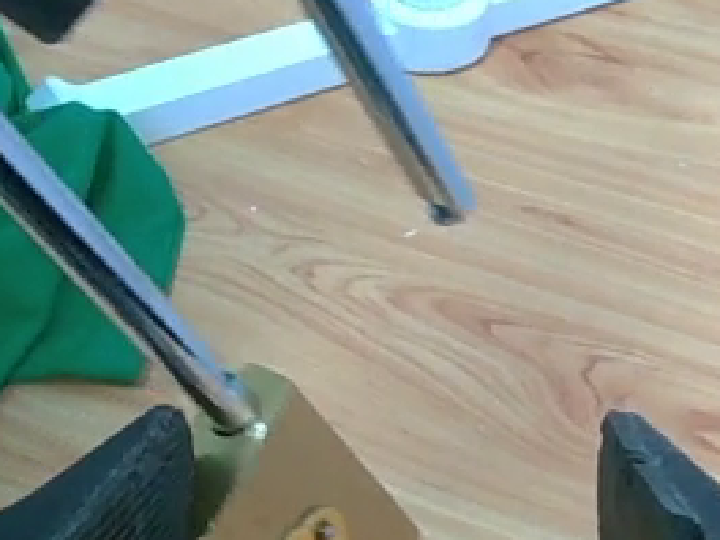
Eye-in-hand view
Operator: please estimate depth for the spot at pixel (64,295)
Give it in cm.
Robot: 42.8
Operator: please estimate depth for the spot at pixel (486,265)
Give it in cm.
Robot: 45.1
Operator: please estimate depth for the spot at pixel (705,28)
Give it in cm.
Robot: 57.8
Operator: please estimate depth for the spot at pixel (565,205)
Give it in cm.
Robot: 47.8
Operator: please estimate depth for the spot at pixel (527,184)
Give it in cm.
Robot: 48.8
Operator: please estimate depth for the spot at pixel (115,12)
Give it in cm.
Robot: 58.6
